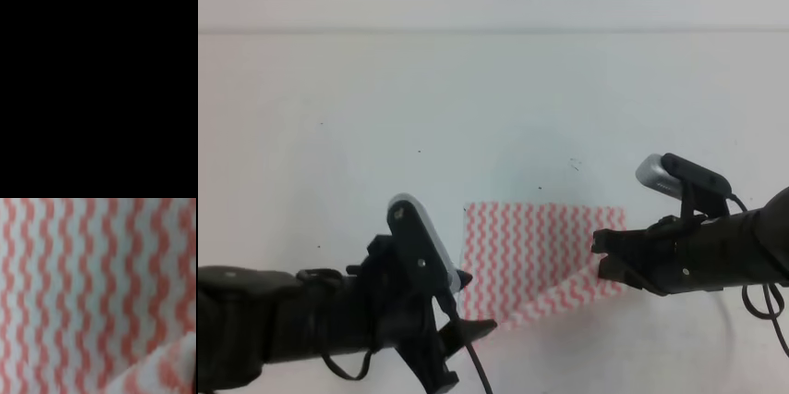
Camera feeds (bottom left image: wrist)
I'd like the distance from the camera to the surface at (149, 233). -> Approx. 15.8 centimeters.
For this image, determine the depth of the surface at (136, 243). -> Approx. 16.1 centimeters.
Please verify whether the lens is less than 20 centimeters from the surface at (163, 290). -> Yes.
